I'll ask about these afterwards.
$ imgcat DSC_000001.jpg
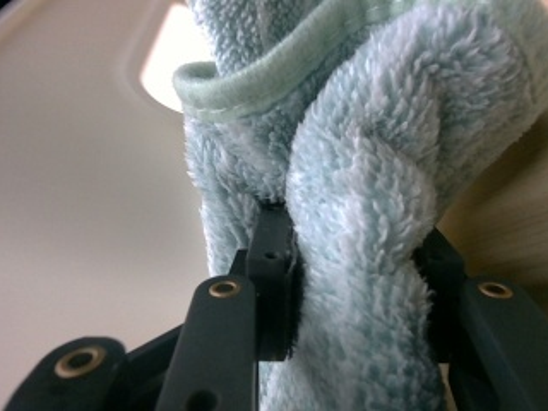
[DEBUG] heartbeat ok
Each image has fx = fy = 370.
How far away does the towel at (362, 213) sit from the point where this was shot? 66 mm
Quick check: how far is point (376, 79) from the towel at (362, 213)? 25 mm
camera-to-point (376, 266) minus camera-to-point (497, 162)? -53 mm
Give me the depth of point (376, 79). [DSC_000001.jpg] 67 mm
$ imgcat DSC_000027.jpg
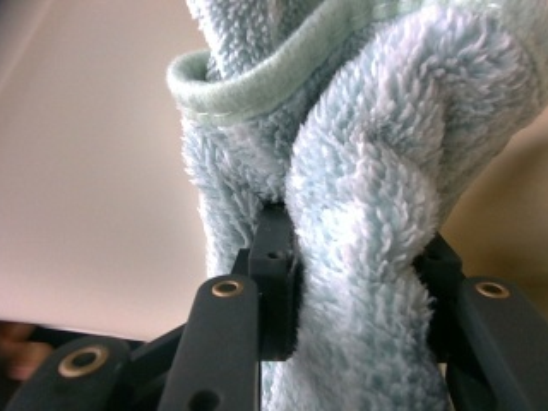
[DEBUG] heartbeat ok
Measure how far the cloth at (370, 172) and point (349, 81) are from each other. 18 mm
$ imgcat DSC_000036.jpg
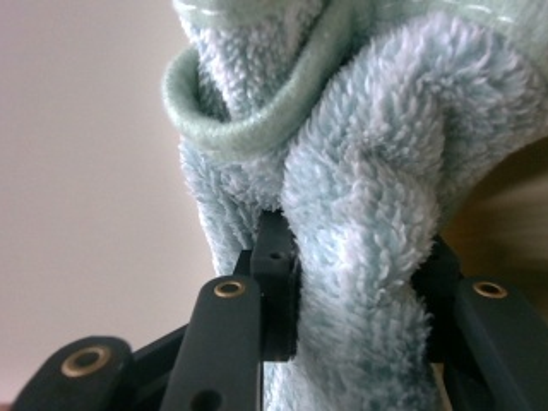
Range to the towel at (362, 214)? 67 mm
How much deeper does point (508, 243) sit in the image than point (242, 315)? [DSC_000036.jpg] 41 mm
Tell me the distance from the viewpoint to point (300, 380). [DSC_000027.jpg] 74 mm
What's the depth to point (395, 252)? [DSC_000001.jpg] 66 mm
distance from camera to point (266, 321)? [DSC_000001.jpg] 76 mm
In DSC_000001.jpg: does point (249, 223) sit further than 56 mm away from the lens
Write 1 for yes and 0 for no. 1
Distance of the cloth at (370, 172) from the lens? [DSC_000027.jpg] 66 mm
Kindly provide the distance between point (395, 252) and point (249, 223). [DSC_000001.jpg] 41 mm
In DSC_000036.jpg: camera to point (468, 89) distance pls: 63 mm
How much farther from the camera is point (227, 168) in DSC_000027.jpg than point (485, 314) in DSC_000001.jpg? 26 mm
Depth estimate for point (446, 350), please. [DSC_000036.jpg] 73 mm
